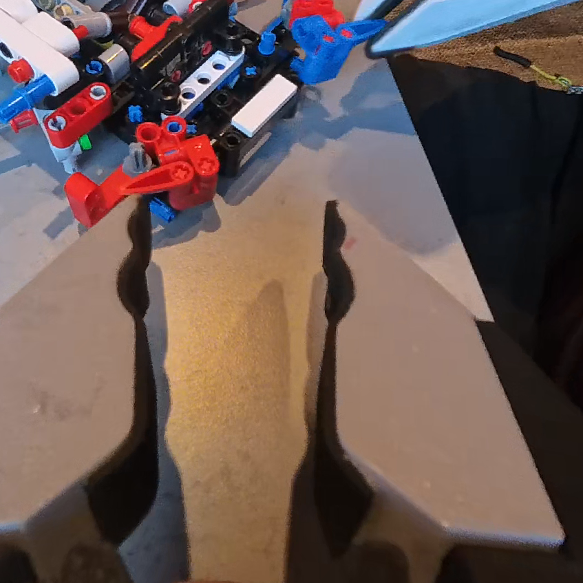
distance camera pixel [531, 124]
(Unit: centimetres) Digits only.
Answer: 32
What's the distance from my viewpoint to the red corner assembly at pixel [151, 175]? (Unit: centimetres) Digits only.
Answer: 15
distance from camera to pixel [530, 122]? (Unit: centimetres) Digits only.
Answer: 32
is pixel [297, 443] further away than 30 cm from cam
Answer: No
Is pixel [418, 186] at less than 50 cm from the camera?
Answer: Yes
